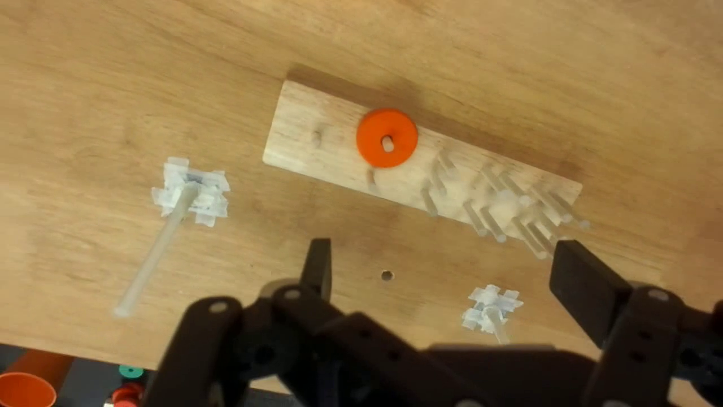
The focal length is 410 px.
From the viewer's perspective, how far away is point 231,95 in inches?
9.84

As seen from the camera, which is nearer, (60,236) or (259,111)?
(259,111)

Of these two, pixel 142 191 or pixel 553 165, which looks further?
pixel 553 165

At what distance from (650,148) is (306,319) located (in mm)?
299

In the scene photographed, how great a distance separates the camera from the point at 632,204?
31.7 centimetres

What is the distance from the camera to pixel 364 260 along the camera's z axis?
0.317 metres

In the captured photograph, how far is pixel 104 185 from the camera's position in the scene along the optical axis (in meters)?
0.270

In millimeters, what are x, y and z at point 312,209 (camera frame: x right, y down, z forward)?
(-36, 2, 292)

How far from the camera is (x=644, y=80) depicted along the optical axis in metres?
0.271

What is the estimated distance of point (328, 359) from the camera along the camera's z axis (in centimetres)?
9.3

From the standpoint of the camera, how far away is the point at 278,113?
25.5 cm

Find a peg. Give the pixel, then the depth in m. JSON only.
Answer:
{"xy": [388, 144], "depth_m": 0.243}

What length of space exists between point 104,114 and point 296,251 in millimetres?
150

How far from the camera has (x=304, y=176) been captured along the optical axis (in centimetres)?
28.0

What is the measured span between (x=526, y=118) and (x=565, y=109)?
2.7 centimetres

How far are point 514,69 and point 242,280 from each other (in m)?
0.241

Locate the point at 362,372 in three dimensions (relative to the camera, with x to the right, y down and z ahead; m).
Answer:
(0.000, 0.033, 0.082)

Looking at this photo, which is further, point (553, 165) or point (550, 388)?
point (553, 165)

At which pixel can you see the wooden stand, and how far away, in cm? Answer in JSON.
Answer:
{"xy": [339, 147], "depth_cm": 26.9}
